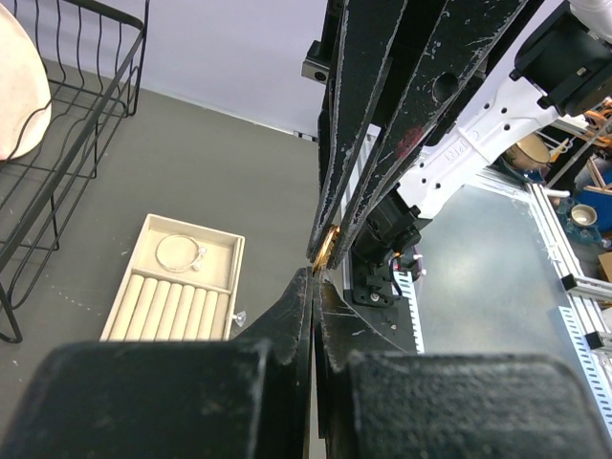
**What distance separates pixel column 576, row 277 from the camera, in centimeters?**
Pixel column 576, row 277 sits about 76.6 cm away.

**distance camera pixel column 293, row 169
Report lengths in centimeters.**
68.3 cm, roughly.

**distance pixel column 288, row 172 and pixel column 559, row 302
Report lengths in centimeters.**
It's about 60.3 cm.

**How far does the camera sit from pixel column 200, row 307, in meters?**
Around 0.462 m.

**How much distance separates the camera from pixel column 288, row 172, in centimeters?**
Somewhere near 67.4 cm.

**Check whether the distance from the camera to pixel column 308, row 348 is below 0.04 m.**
no

